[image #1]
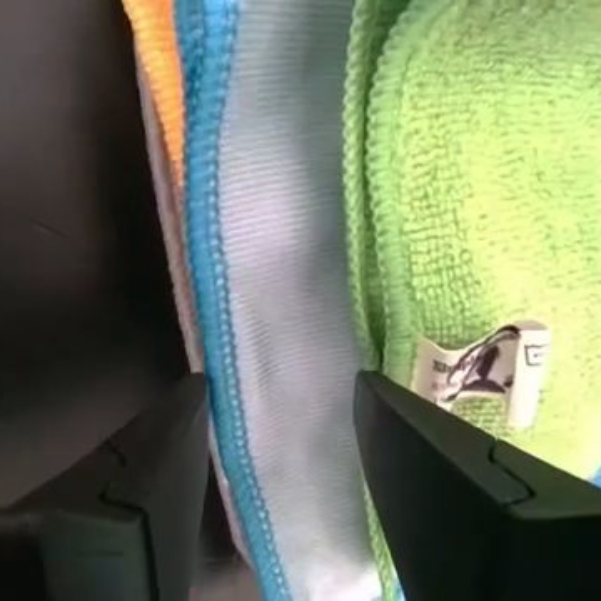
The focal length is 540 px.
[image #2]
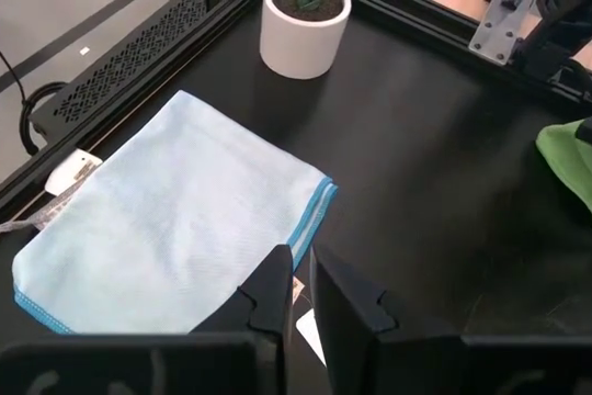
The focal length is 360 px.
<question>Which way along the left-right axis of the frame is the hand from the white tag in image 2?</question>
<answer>right</answer>
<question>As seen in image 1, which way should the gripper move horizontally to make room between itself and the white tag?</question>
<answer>left</answer>
